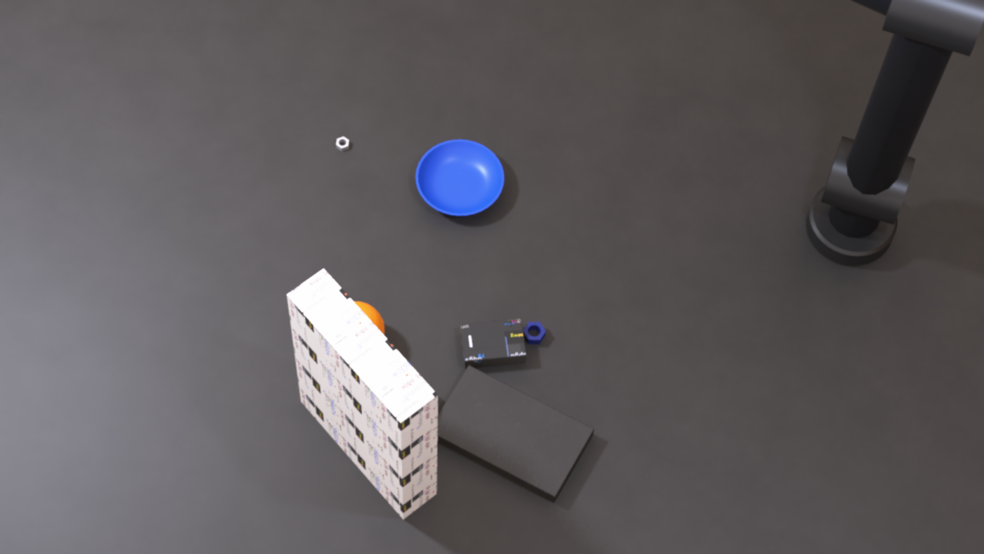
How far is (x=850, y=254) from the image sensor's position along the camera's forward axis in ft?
8.530

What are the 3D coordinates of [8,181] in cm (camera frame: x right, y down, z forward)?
(-64.5, -12.7, 265.0)

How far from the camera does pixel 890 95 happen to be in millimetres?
2269

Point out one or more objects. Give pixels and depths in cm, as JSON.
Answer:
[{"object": "box", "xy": [365, 393], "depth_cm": 223.1}, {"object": "bowl", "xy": [460, 177], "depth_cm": 267.0}]

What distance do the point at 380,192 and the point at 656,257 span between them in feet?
1.242

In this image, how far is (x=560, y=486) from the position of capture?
2.446m

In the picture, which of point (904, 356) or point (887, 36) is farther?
point (887, 36)

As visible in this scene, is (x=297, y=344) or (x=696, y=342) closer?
(x=297, y=344)

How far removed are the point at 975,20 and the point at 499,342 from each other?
0.760m

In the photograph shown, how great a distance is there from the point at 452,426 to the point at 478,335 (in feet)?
0.426

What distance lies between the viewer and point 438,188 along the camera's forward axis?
8.730 feet

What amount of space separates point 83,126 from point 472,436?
0.701 metres

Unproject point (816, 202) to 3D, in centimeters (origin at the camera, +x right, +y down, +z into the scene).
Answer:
(43.0, -9.9, 263.2)

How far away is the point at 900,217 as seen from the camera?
2.666m

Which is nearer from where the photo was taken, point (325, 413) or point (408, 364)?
point (408, 364)

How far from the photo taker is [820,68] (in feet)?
9.103

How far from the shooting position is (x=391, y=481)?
2.378 meters

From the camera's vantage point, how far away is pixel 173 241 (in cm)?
261.5
